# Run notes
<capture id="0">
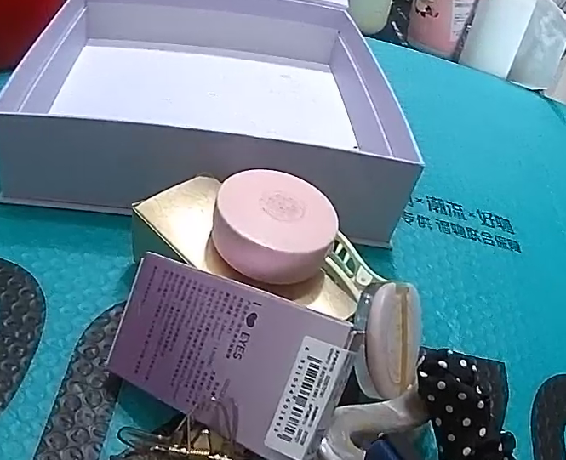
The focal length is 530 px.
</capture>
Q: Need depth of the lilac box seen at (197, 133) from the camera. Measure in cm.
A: 24.1
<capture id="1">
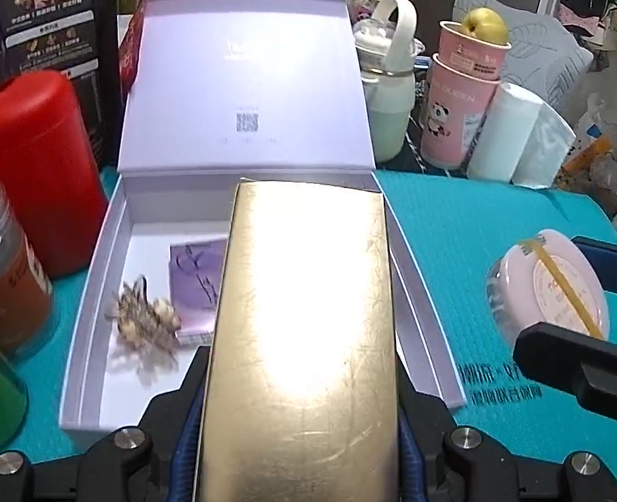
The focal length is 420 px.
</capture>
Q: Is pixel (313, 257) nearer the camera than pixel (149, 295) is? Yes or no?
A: Yes.
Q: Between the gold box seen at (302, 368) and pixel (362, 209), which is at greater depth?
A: pixel (362, 209)
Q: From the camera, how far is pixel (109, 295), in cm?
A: 28.0
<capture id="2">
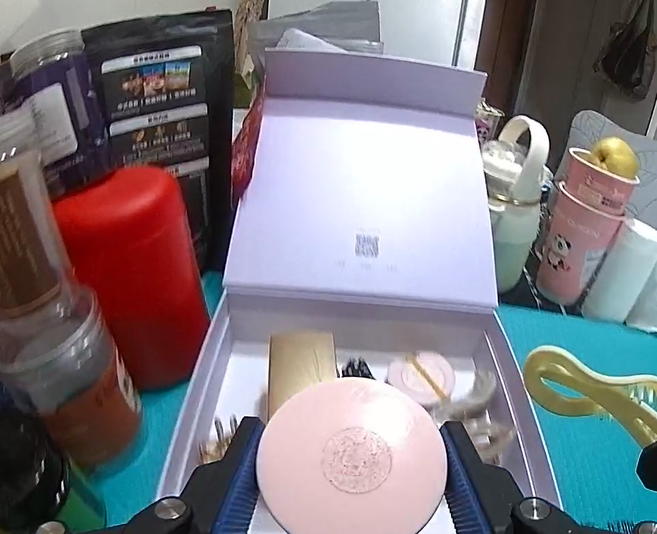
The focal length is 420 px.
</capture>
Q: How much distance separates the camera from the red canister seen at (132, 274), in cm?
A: 25.1
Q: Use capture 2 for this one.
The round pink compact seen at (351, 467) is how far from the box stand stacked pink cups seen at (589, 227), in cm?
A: 41.1
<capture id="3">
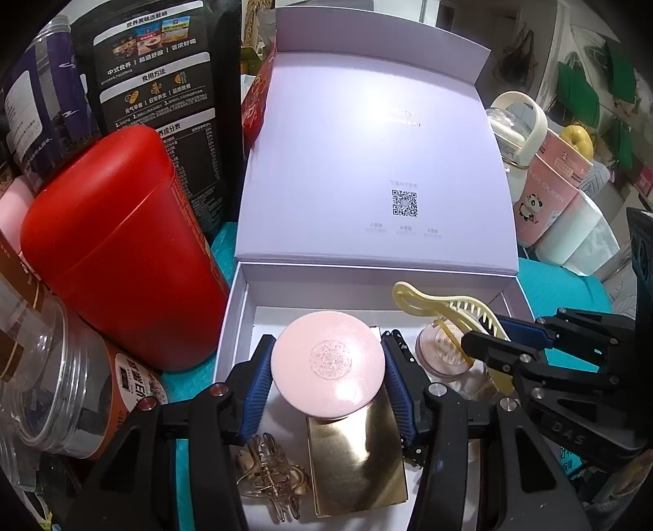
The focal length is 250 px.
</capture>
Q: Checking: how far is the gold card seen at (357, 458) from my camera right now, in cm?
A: 9.4
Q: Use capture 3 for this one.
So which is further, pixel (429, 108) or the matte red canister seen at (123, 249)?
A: pixel (429, 108)
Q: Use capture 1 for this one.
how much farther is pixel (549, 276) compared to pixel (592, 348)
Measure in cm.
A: 3.3
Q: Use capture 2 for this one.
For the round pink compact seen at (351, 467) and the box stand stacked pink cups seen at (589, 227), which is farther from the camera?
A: box stand stacked pink cups
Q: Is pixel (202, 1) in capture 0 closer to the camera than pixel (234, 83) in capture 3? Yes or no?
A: No.
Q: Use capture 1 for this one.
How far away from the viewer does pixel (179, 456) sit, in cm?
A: 7.5
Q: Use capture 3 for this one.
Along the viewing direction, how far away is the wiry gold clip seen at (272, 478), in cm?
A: 9.8
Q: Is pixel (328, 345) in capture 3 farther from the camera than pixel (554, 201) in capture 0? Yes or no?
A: No.
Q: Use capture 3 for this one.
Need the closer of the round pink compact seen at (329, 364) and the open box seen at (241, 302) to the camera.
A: round pink compact
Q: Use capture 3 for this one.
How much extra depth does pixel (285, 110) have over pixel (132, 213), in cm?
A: 8.6
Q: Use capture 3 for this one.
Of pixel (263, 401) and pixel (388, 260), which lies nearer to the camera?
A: pixel (263, 401)
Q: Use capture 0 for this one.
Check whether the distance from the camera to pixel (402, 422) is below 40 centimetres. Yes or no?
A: Yes.
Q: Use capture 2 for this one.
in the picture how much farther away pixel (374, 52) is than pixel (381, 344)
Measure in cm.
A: 18.3
